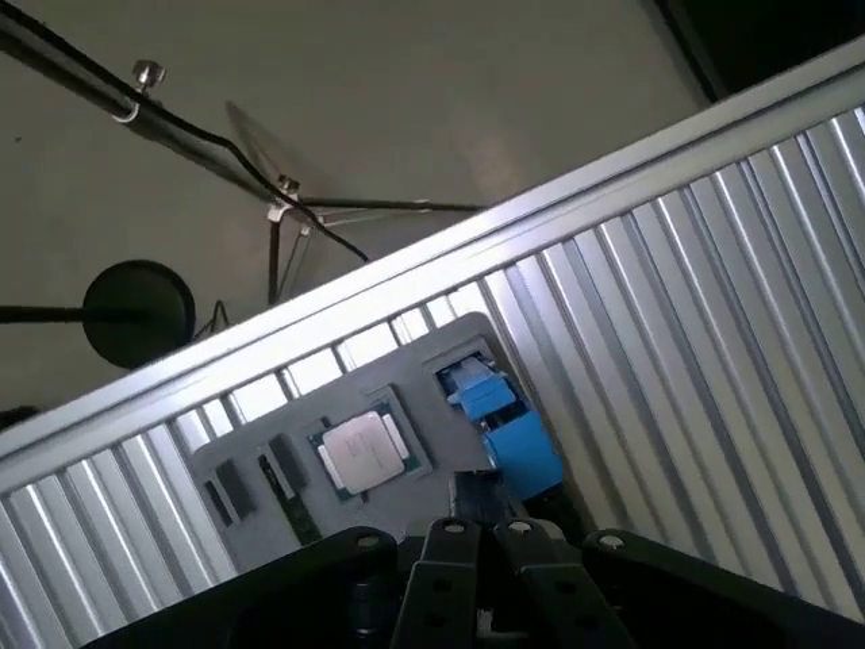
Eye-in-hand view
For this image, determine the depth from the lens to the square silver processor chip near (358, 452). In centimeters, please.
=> 32.0 cm or so.
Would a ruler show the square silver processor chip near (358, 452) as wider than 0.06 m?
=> No.
